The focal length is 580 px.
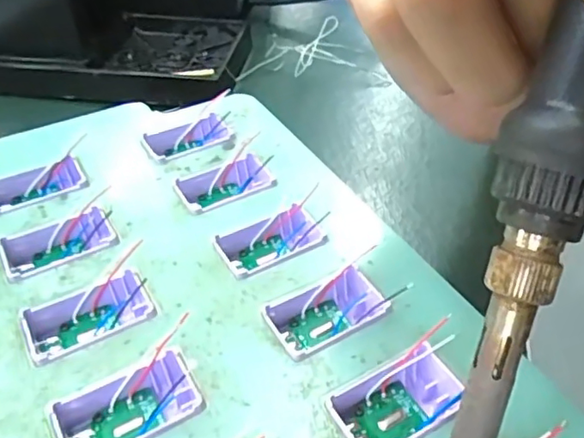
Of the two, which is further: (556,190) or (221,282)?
(221,282)

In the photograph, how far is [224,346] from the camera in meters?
0.149

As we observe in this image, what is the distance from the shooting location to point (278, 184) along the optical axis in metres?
0.197

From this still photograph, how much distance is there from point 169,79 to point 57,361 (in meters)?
0.169

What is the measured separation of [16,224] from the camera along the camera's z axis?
18.4cm

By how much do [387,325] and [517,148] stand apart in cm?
6.9

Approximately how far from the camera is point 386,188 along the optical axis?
0.789 feet

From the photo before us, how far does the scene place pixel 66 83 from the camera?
291 mm

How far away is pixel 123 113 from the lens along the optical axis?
0.743 ft

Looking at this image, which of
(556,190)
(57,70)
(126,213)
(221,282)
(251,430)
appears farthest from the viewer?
(57,70)

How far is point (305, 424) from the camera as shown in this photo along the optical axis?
13.2 centimetres

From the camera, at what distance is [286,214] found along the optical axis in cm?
18.6

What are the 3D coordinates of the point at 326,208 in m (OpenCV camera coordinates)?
(0.011, -0.004, 0.188)

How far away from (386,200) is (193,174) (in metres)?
0.080

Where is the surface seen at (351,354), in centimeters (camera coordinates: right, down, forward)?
(1.5, 3.4, 14.6)

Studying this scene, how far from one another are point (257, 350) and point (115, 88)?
7.40 inches

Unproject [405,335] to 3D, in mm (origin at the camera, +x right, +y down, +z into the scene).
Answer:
(30, 30, 149)

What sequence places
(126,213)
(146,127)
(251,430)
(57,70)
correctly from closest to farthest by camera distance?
(251,430) → (126,213) → (146,127) → (57,70)

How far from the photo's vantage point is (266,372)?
0.470 feet

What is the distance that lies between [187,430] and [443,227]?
131mm

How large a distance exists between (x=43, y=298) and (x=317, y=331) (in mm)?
76

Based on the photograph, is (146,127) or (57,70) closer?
(146,127)

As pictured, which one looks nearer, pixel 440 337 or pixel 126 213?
pixel 440 337
